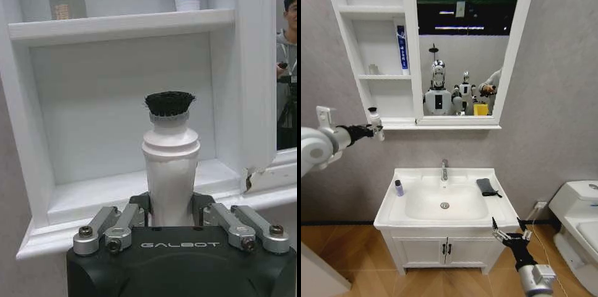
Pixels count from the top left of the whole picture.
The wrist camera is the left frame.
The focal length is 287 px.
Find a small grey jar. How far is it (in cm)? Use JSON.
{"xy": [66, 2], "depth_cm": 33.9}
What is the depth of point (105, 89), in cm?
42.0
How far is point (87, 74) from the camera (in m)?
0.409
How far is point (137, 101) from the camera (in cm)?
43.6
